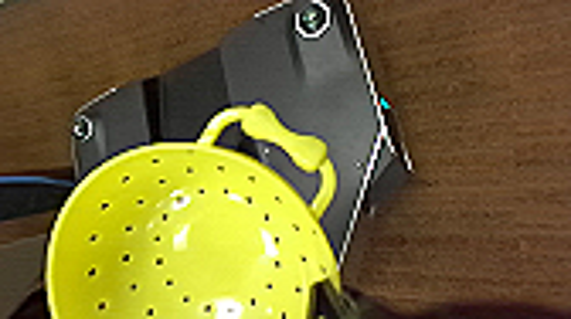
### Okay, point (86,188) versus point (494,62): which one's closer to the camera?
Point (86,188)

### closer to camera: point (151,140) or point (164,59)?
Point (151,140)

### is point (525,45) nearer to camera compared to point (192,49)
Yes

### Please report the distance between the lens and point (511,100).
582 millimetres

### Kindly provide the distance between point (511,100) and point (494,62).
79 millimetres

